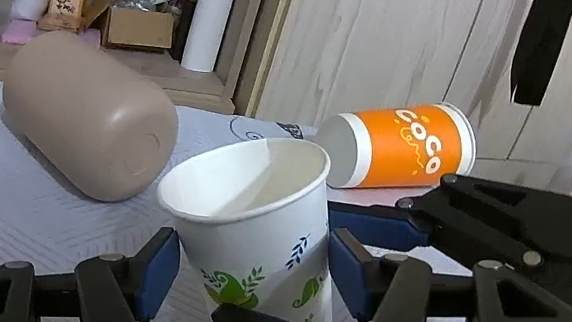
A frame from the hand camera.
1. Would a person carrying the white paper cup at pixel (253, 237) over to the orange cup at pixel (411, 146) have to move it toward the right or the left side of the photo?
right
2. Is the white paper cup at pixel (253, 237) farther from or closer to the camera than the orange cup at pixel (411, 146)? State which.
closer
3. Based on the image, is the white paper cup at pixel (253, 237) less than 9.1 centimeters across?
yes
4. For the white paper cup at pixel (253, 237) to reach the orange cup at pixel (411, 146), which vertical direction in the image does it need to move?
up
